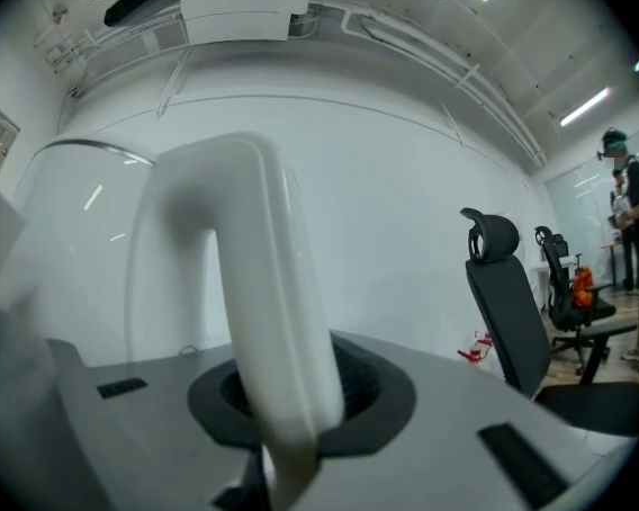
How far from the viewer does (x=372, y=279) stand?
2.506 feet

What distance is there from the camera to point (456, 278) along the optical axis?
36.08 inches

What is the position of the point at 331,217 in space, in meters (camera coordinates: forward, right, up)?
(0.754, 0.054, 0.170)

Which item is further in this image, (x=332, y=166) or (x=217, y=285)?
(x=332, y=166)

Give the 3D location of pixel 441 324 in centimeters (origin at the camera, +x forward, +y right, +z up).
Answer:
(84.1, 70.5, -40.1)

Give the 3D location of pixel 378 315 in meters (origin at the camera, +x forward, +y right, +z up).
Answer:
(0.746, 0.272, -0.276)

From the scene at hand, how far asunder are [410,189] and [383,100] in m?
0.848

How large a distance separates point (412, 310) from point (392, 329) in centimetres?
15.2

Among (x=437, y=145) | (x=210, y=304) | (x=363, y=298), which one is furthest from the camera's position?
(x=437, y=145)

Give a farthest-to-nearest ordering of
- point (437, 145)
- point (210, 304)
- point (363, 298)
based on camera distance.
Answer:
1. point (437, 145)
2. point (363, 298)
3. point (210, 304)

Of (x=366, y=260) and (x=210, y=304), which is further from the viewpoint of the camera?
(x=366, y=260)

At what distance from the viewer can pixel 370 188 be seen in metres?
0.837

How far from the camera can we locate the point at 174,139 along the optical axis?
614 millimetres

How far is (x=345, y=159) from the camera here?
0.829 metres

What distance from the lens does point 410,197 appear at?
90.2 cm

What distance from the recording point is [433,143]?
1.090m

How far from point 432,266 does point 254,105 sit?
1.393 metres

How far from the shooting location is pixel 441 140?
44.96 inches

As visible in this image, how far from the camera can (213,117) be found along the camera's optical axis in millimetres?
683

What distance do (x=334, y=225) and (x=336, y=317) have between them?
401mm

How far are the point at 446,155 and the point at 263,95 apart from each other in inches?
56.89

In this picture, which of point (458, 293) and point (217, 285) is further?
point (458, 293)

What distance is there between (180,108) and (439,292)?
75.05 inches
